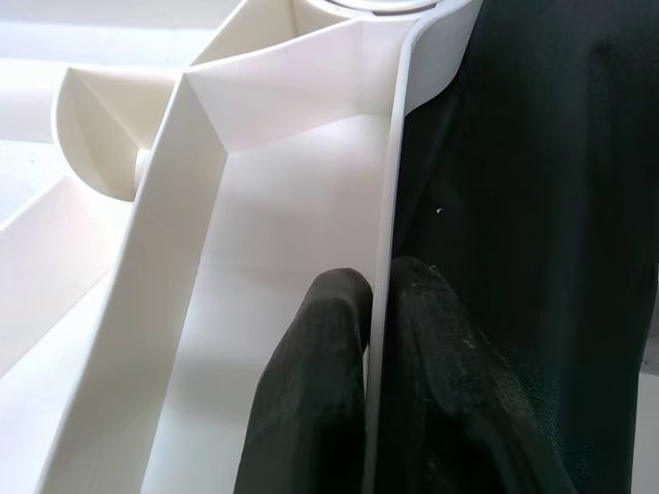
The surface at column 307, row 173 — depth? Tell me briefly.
The surface at column 307, row 173 lies at roughly 149mm from the camera.

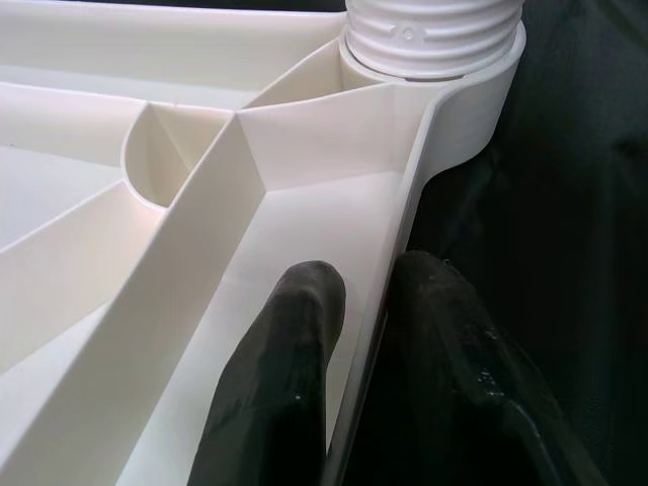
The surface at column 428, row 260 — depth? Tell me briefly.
The surface at column 428, row 260 lies at roughly 88mm from the camera.

